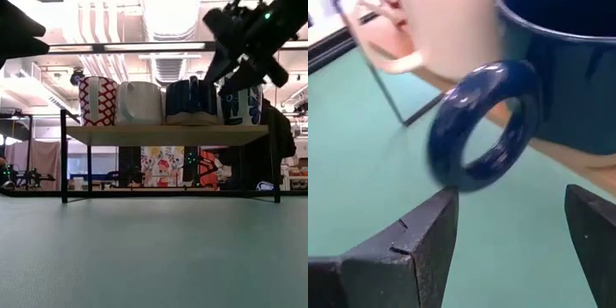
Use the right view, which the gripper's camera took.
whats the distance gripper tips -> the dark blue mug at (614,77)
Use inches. 2.4
